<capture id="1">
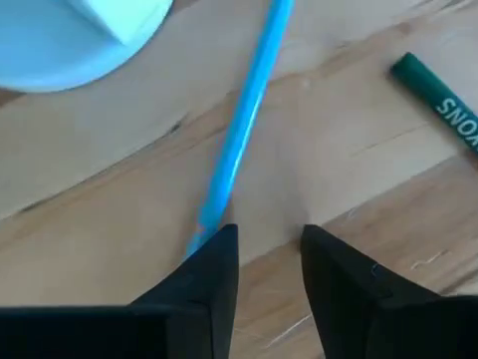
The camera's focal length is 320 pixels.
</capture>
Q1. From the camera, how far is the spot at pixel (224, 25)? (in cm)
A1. 11.3 cm.

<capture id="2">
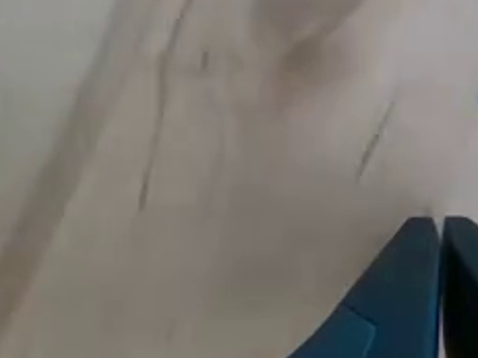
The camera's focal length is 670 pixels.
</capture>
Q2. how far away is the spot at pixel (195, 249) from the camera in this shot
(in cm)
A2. 11.3 cm.

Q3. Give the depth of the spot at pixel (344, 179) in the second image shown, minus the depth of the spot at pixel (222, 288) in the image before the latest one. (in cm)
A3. 4.2 cm.

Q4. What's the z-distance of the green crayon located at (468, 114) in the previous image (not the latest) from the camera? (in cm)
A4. 11.0 cm.

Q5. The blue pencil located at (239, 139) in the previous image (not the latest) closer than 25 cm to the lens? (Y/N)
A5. Y.

